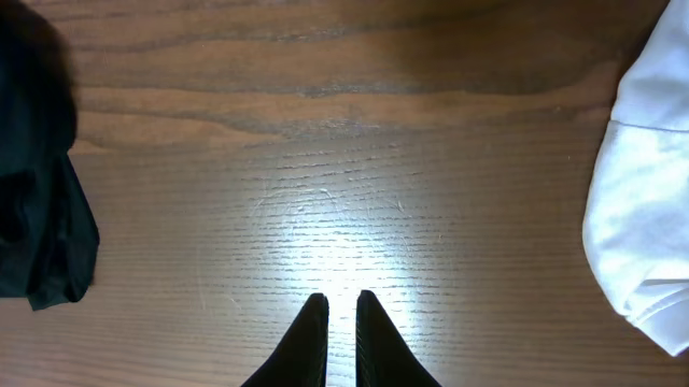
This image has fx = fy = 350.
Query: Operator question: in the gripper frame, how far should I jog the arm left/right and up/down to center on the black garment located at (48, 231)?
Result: left by 7.2 inches / down by 1.6 inches
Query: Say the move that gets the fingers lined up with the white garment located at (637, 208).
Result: right by 5.1 inches / up by 0.1 inches
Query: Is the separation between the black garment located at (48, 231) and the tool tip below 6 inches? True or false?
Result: false
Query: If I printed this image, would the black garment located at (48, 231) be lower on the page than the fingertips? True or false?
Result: false
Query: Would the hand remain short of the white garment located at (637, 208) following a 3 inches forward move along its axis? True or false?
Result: false
